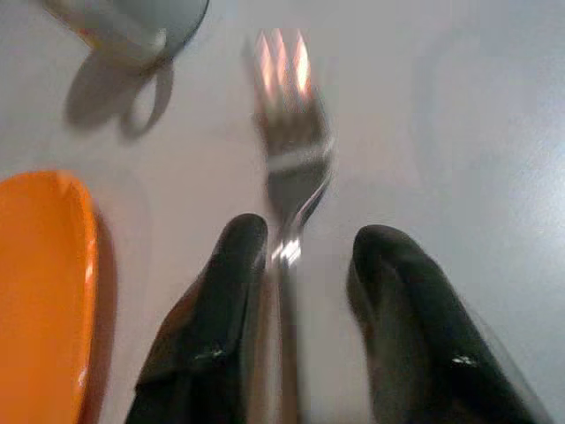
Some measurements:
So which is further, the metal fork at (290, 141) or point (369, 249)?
metal fork at (290, 141)
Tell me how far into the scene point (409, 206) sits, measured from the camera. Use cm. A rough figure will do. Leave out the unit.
11
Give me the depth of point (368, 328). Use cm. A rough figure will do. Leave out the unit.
10
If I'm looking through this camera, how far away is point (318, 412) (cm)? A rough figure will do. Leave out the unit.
10
